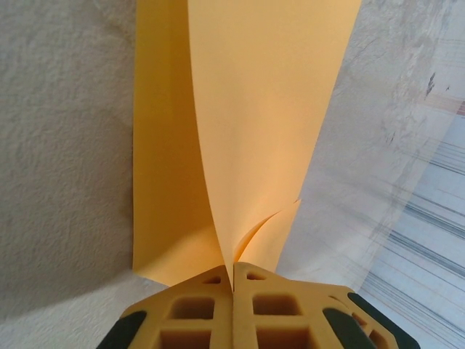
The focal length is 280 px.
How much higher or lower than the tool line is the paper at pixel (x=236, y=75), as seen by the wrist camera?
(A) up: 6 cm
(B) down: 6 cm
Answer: A
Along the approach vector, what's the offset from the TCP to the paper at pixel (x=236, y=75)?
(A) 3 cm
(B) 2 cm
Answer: B
